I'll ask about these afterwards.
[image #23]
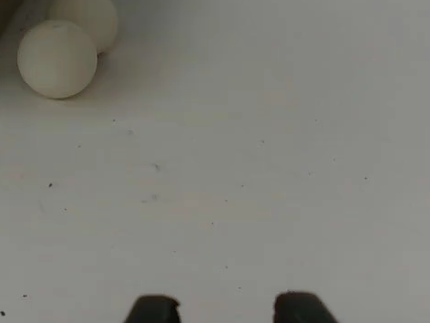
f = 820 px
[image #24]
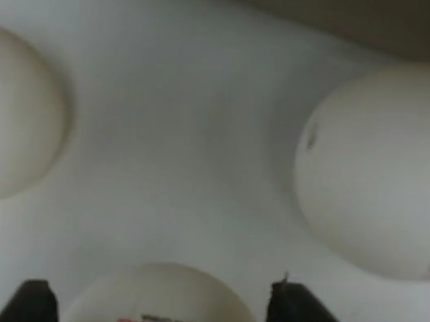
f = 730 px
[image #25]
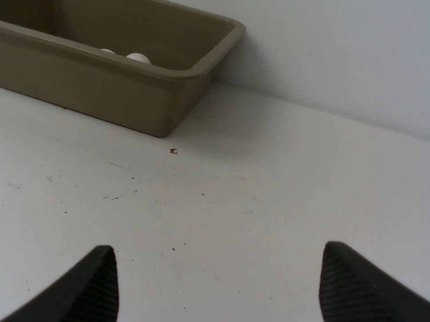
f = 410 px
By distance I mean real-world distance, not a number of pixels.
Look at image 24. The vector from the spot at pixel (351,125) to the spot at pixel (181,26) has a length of 7.0cm.
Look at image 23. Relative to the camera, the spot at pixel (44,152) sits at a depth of 39.5cm.
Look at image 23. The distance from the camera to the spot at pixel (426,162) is 39.7cm.
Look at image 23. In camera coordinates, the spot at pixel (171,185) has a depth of 37.8cm.
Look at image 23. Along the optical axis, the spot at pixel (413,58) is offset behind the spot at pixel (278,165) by 7.9cm.
